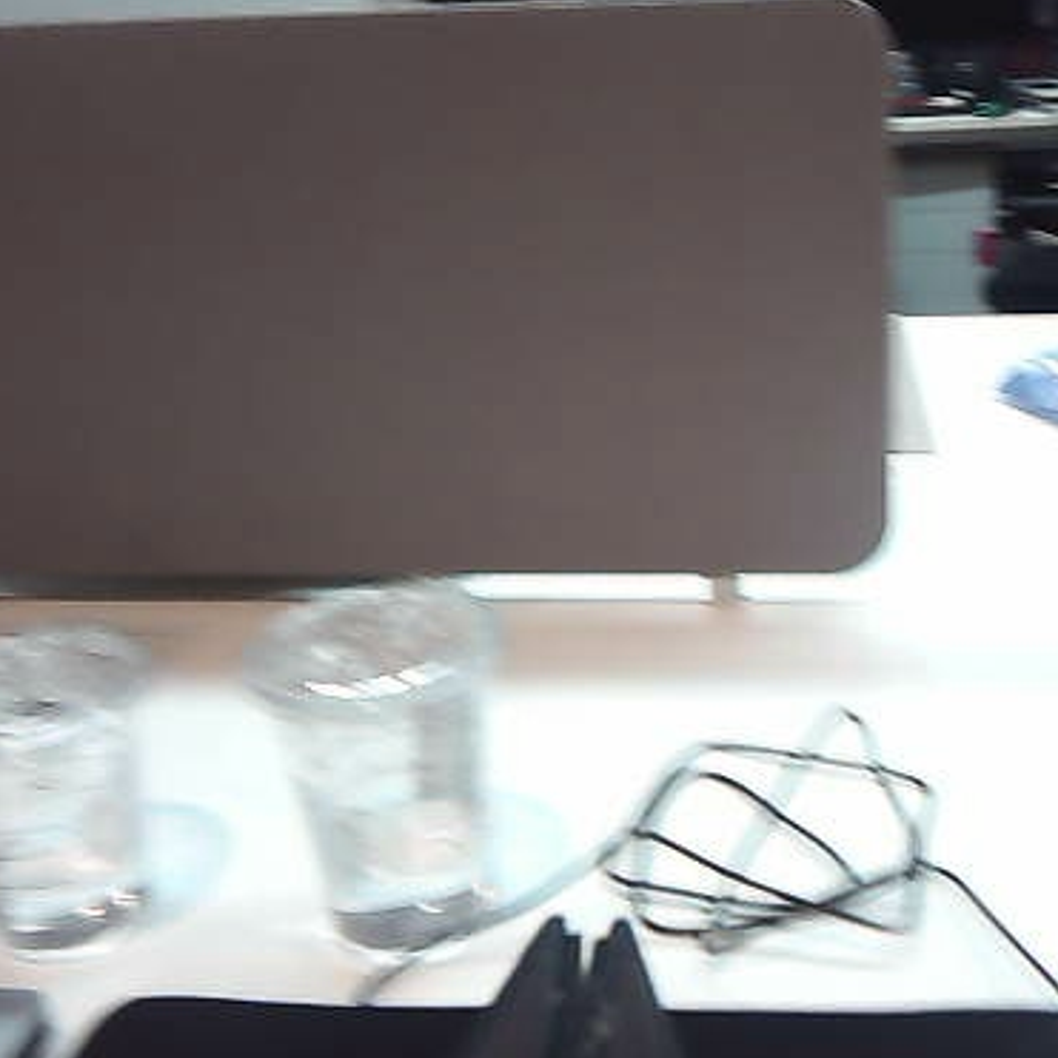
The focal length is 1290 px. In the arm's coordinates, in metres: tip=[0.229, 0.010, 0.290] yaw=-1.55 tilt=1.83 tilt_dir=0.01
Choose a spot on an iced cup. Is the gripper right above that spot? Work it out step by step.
Iced cup: at (380, 762)
Spot straight below the gripper: below the picture
Gap right in the picture ≈ -0.125 m
Gap up in the picture ≈ 0.339 m
Picture right, in the arm's axes = (cos(yaw), sin(yaw)) = (cos(-1.55), sin(-1.55)) = (0.021, -1.000)
Picture up, in the arm's axes = (-sin(yaw), cos(yaw)) = (1.000, 0.021)
Move = gap right × picture right + gap up × picture up = -0.125 × (0.021, -1.000) + 0.339 × (1.000, 0.021) = (0.336, 0.132) m
Goal = tip + move = (0.229, 0.010) + (0.336, 0.132) = (0.565, 0.142) m
Distance to move = √(0.336² + 0.132²) = 0.361 m
Lined up (within 0.02 m)? 0.361 ≥ 0.02, so no
